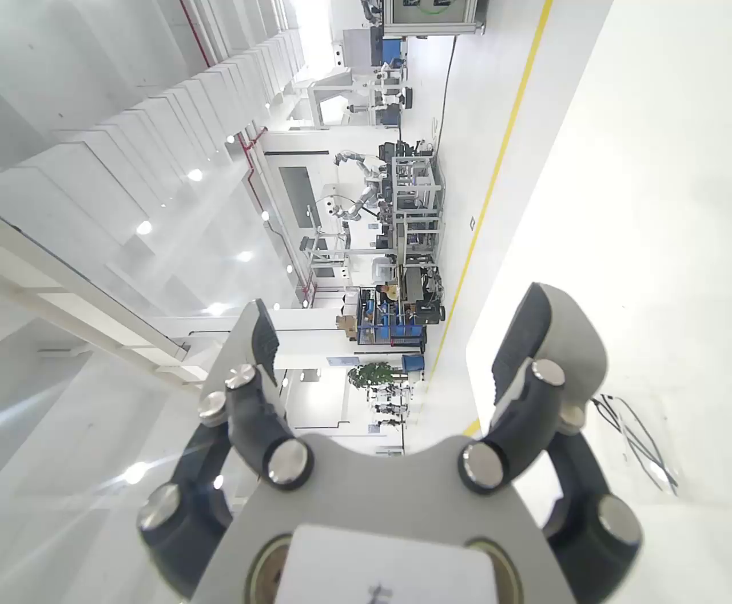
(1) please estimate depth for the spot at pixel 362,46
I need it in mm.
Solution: 6045mm.
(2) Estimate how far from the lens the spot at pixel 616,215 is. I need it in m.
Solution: 0.288m.
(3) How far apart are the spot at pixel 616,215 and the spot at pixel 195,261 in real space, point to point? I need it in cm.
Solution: 614.1cm.
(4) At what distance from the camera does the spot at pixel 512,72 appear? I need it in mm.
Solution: 1893mm.
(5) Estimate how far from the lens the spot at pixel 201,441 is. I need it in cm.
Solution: 7.4cm.
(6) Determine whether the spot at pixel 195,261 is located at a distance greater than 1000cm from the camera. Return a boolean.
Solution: False
